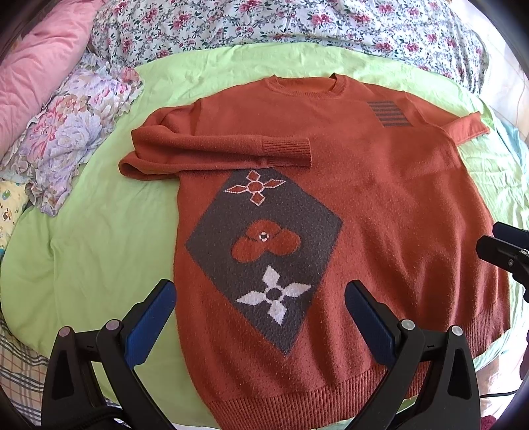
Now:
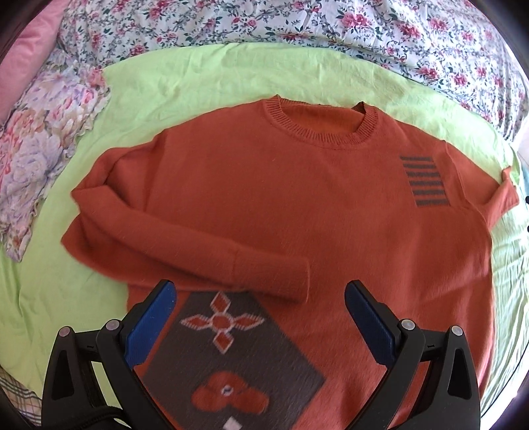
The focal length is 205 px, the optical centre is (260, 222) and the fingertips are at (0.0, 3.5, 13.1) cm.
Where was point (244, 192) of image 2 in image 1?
[260, 122]
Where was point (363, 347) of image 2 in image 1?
[365, 199]
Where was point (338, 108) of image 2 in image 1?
[317, 78]
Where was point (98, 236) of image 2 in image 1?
[155, 154]
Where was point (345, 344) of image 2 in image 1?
[350, 195]
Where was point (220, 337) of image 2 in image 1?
[255, 196]
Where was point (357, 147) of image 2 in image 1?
[333, 98]
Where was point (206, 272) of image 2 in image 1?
[244, 149]
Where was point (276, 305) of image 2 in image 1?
[292, 171]
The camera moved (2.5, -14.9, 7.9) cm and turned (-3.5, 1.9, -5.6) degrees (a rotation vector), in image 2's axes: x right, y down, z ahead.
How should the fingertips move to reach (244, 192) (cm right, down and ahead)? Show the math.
Same point in image 1: (260, 122)
Lens distortion: too large to triangulate
Estimated depth ≈ 21.1 cm
Right of the camera = (x − centre x) × depth / focal length = (244 − 260) × 21.1 / 205 = -1.6 cm
Down from the camera = (y − centre y) × depth / focal length = (192 − 222) × 21.1 / 205 = -3.1 cm
Offset = (right, down, depth) − fingertips = (-1.6, -3.1, 21.1) − (0.0, 3.5, 13.1) = (-1.6, -6.6, 8.0) cm
Would the fingertips close on that exact spot? no
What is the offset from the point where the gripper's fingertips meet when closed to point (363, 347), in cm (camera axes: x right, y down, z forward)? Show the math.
Same point in image 1: (365, 199)
Lens distortion: too large to triangulate
Estimated depth ≈ 14.9 cm
Right of the camera ≈ 9.8 cm
Down from the camera ≈ 11.9 cm
Offset = (right, down, depth) − fingertips = (9.8, 11.9, 14.9) − (0.0, 3.5, 13.1) = (9.8, 8.4, 1.8) cm
Would the fingertips close on that exact spot? no
